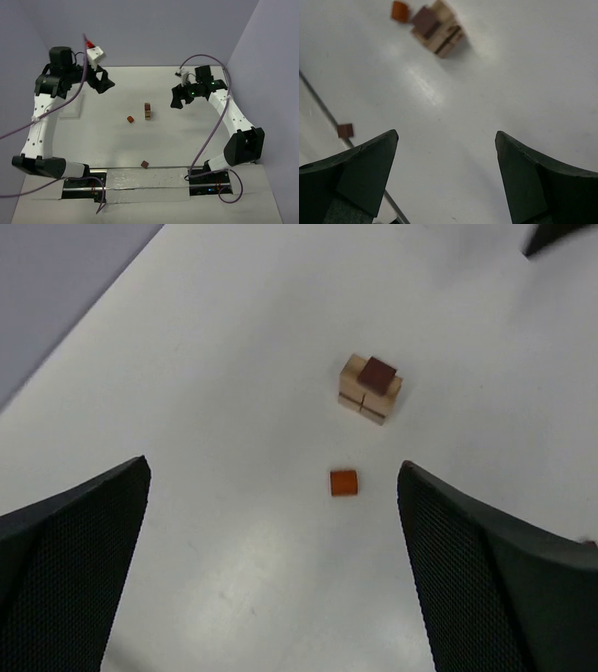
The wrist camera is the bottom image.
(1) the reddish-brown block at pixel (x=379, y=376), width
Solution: 3 centimeters.
